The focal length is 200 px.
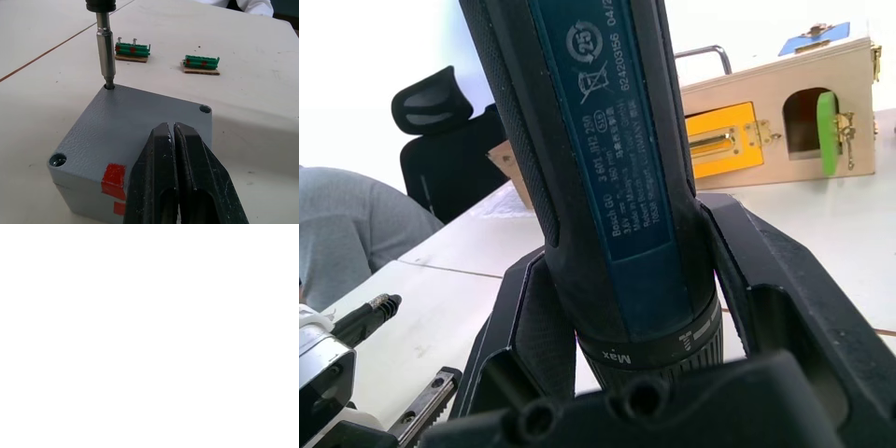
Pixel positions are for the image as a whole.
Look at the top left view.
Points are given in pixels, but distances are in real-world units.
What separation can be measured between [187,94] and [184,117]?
112 millimetres

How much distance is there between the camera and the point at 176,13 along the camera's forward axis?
442mm

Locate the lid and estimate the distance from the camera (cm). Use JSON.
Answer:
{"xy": [143, 122], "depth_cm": 11.6}

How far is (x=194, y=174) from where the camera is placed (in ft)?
0.202

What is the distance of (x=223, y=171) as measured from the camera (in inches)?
2.61

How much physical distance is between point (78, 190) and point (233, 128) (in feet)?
0.522

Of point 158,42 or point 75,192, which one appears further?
point 158,42

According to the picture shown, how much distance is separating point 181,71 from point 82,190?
0.683ft

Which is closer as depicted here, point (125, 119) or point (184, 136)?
point (184, 136)

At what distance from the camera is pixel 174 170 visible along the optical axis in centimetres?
6.4

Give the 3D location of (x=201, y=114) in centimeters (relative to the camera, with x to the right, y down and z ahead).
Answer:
(3.4, 0.2, 12.7)

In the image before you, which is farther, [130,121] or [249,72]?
[249,72]

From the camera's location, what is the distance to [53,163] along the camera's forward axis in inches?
3.72

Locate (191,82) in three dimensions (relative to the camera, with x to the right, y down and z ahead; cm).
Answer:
(5.4, -3.8, 25.0)

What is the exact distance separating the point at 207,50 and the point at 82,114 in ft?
0.890

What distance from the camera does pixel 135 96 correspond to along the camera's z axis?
0.132 meters

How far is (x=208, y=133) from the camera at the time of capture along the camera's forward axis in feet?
0.370

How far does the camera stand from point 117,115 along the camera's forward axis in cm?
11.7
